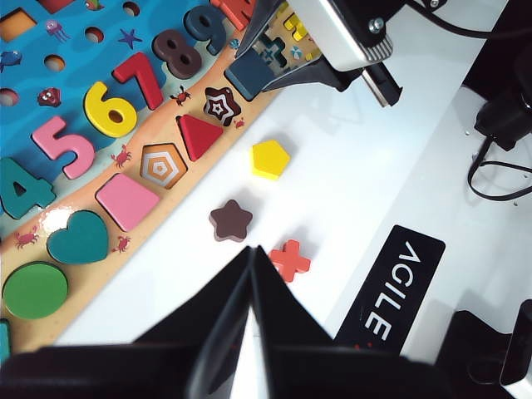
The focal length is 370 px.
### Where do I need to move, side to side and up and down, to be pointing at the green circle at (36, 288)? Roughly is fine.
142 mm left; 73 mm down.

### With 60 mm more along my pointing direction, would I still be short of the pink square at (126, 199)?
Yep.

### teleop check: sideways distance from claw to the star-shaped cut-out at (229, 220)? Roughly is fine.
33 mm left.

### Is the pink square at (126, 199) left or right of the robot hand?
Left.

### What's the distance to the star-shaped cut-out at (229, 220) from the camera position? Roughly is fine.
Approx. 292 mm.

